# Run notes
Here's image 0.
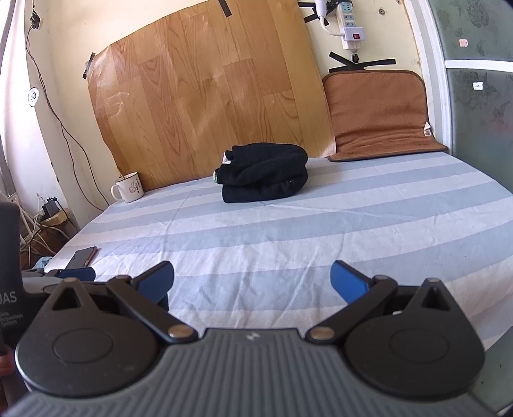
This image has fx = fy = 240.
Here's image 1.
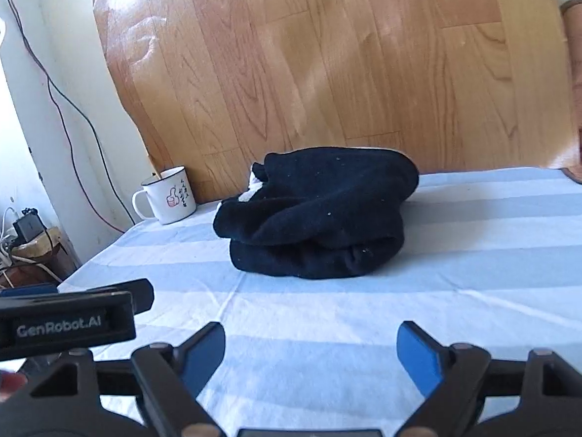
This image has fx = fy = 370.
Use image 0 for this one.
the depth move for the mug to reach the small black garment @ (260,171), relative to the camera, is closer
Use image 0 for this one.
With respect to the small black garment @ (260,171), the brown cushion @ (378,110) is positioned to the right in the frame.
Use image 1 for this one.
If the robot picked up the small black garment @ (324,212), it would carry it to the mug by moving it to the left in the frame.
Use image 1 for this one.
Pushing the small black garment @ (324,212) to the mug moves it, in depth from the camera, farther
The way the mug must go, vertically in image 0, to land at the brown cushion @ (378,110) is up.
